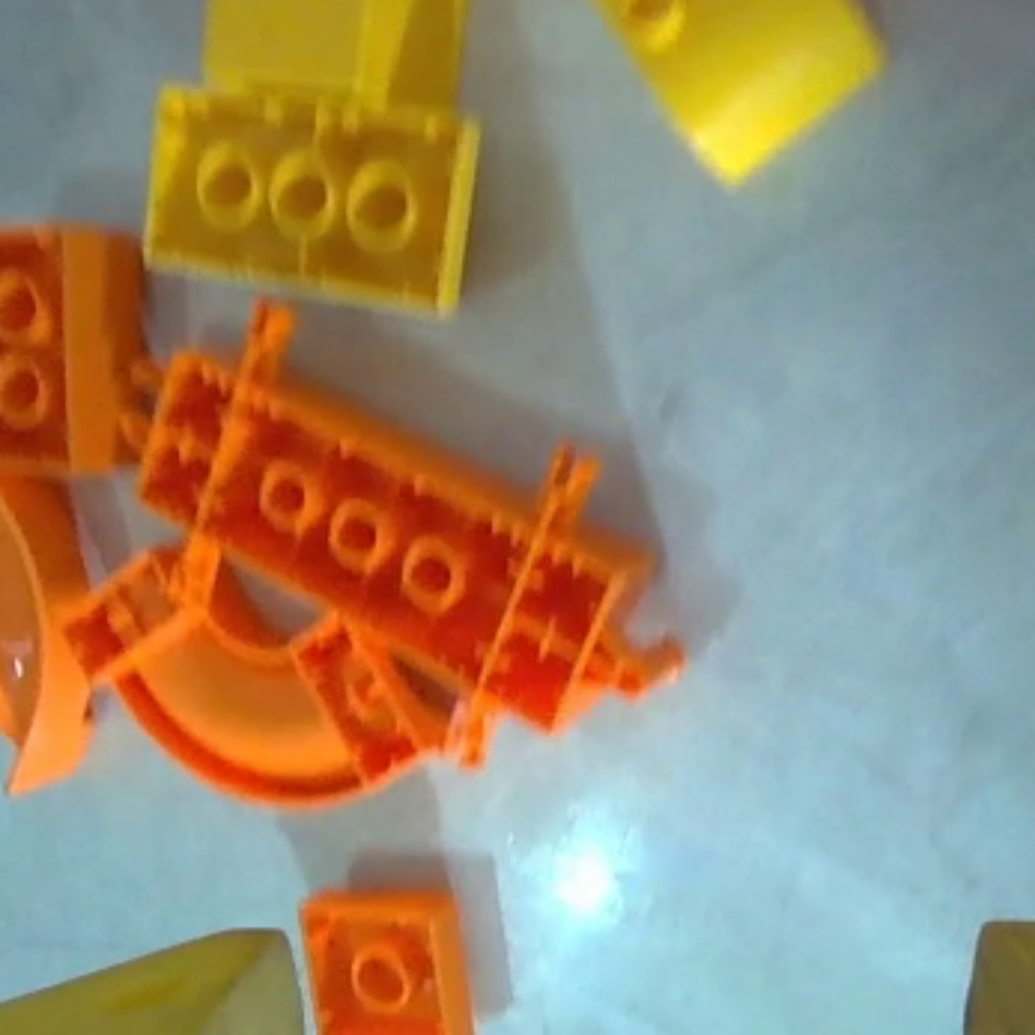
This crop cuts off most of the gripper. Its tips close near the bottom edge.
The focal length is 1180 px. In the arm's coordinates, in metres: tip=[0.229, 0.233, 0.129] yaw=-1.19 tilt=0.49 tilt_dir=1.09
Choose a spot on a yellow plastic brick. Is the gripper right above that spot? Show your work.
Yellow plastic brick: pixel (741, 25)
Spot straight below the gripper: (853, 691)
Offset right in the picture ~ -0.014 m
Offset up in the picture ~ 0.106 m
Picture right, in the arm's axes = (cos(yaw), sin(yaw)) = (cos(-1.19), sin(-1.19)) = (0.372, -0.928)
Picture up, in the arm's axes = (-sin(yaw), cos(yaw)) = (0.928, 0.372)
Move = offset right * picture right + offset up * picture up = -0.014 * (0.372, -0.928) + 0.106 * (0.928, 0.372) = (0.093, 0.052) m
Target = tip + move = (0.229, 0.233) + (0.093, 0.052) = (0.322, 0.285) m
Distance to move = sqrt(0.093**2 + 0.052**2) = 0.107 m
Lined up (within 0.02 m)? 0.107 >= 0.02, so no
